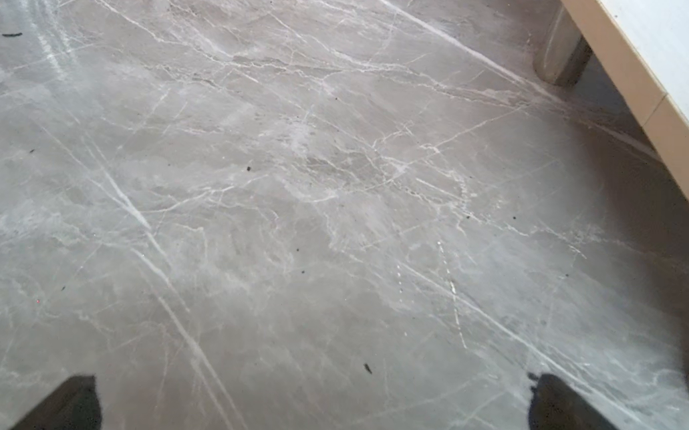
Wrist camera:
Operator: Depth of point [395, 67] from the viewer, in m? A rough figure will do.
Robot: 0.25
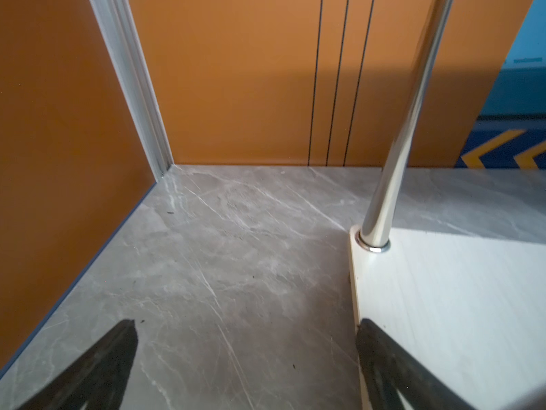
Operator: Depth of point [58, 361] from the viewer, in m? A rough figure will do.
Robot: 0.21
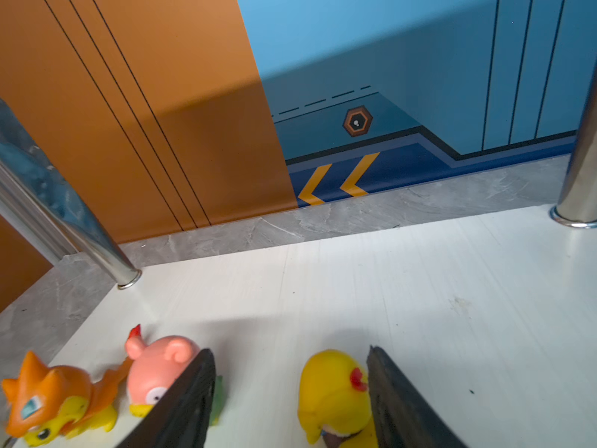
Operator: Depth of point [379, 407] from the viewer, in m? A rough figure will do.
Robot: 0.09
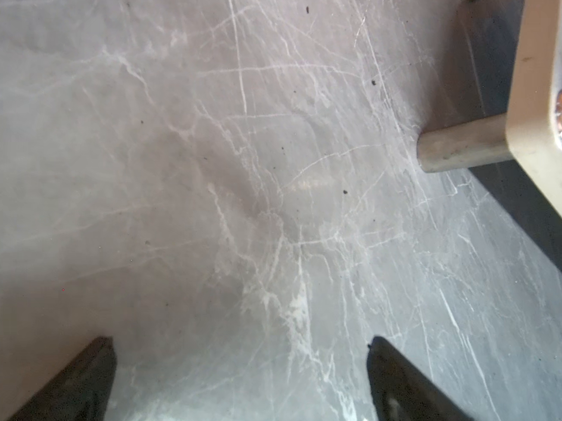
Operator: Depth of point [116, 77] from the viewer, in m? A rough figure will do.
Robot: 0.10
